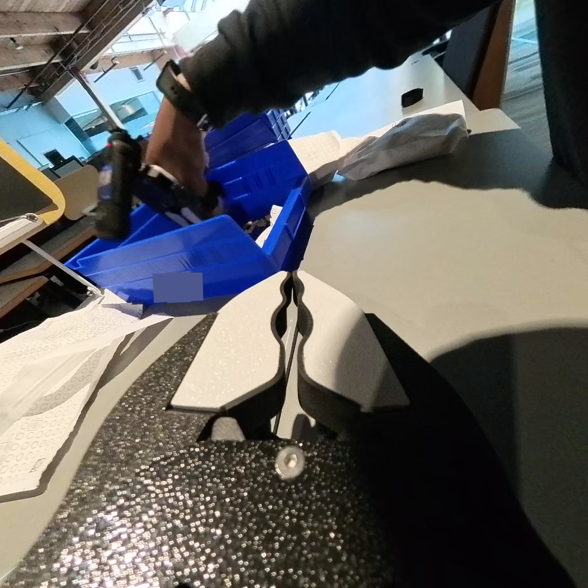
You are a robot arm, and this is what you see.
Operator: Is point (531, 495) nearer to the camera than the grey table at (445, 254), or the other way round?
Robot: point (531, 495)
Operator: Which of the two, point (152, 8) or point (231, 326), is further from the camera?
Robot: point (152, 8)
Operator: Tell me how far into the scene point (224, 1) sits, measured from the camera. Roughly is fine.
Robot: 491 cm
Operator: Depth of point (150, 405) from the viewer? Roughly is fine.
Robot: 6 cm
